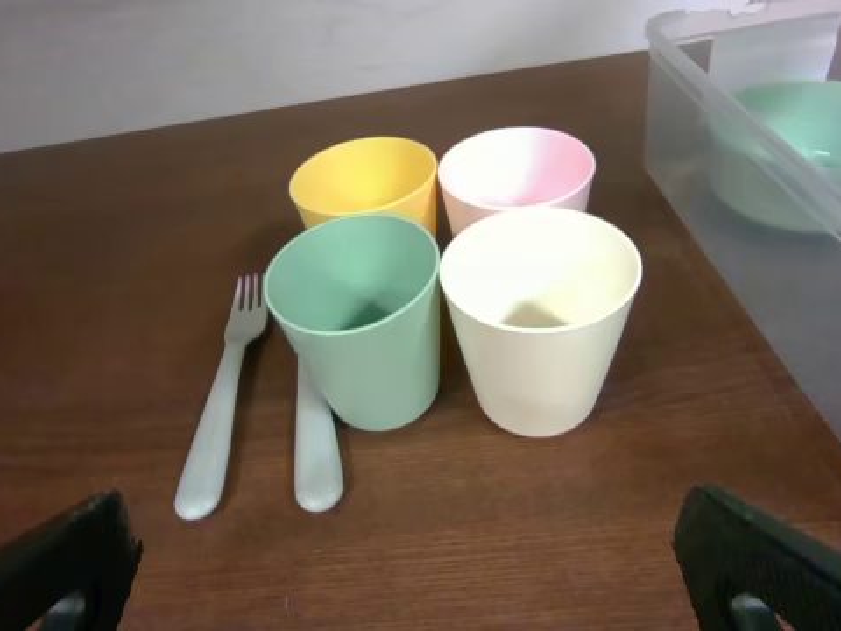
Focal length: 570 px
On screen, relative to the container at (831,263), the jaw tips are lower.
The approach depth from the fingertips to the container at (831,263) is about 13.9 cm.
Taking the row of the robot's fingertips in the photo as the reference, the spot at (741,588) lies below it.
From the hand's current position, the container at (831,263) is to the right.
